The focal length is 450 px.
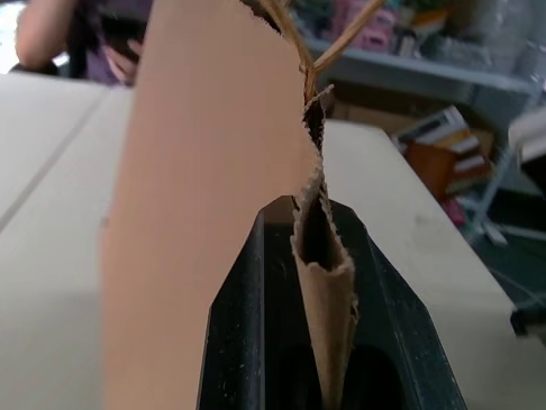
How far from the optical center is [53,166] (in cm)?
39.6

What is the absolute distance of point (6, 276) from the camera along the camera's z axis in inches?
10.86

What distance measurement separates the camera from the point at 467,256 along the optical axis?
0.409 meters

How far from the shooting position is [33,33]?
0.865m

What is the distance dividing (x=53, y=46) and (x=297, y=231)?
3.276ft

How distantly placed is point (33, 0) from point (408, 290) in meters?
1.055

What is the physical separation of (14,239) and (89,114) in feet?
0.823

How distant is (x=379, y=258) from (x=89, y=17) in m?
1.019

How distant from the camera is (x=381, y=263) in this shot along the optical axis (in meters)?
0.075

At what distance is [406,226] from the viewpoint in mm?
433

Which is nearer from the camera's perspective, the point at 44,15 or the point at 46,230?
the point at 46,230

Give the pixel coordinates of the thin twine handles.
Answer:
(273, 0)

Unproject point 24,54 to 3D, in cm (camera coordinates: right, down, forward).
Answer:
(-51.4, -31.1, 87.2)

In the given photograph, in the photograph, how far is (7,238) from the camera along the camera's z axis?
0.997 ft

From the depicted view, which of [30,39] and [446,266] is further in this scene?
[30,39]

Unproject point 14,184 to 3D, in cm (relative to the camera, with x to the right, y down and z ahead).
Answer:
(-21.7, -1.7, 35.9)

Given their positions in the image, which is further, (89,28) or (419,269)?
(89,28)

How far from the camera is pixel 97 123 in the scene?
49.7 cm
